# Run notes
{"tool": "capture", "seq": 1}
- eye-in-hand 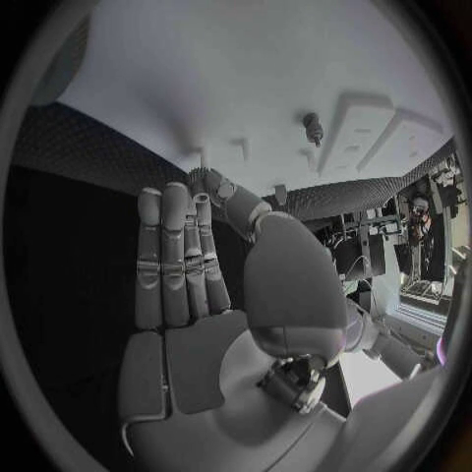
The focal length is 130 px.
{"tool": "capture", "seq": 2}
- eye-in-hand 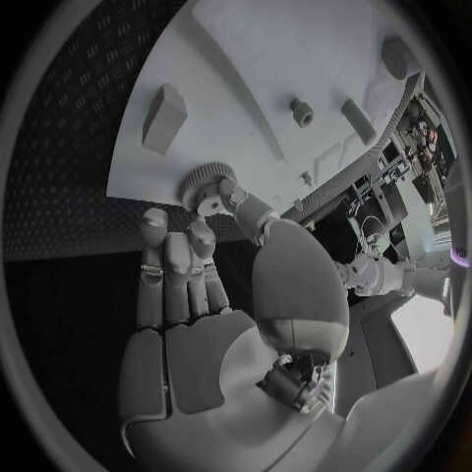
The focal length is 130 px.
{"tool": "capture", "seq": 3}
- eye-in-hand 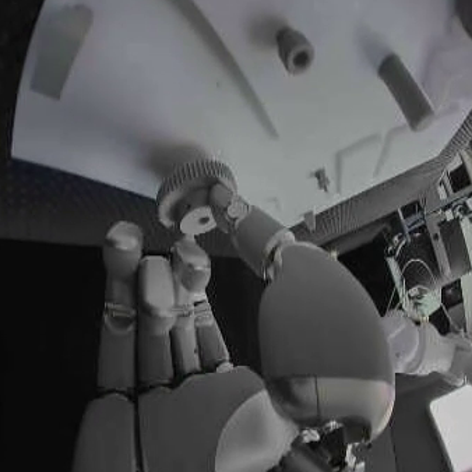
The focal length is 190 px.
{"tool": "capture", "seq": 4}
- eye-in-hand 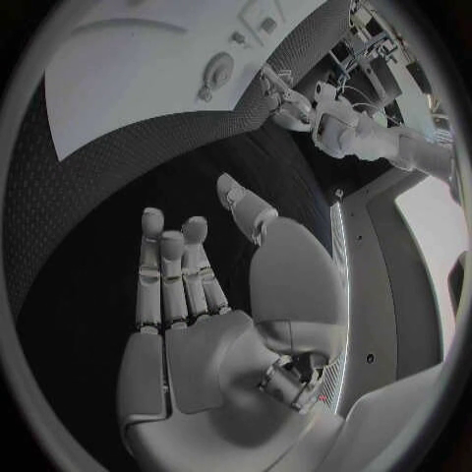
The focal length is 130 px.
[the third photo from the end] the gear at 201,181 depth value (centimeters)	11.1
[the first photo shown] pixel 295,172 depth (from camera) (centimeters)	16.7
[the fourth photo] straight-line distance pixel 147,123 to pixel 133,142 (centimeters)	3.4
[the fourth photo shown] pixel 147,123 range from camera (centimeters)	15.4
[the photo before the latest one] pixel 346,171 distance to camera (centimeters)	20.1
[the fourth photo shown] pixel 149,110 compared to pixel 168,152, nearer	pixel 149,110
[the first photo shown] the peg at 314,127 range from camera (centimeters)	7.8
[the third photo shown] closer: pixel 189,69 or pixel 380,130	pixel 189,69
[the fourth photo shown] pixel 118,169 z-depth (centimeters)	16.7
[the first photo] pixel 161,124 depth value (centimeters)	8.0
